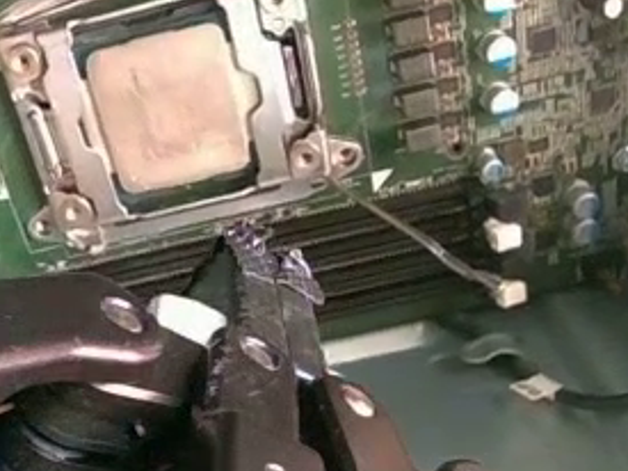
Can you estimate how wide the chip at (x=174, y=104) actually is?
(a) 4.5 centimeters
(b) 1.9 centimeters
(c) 2.9 centimeters
(d) 7.0 centimeters
-> (a) 4.5 centimeters
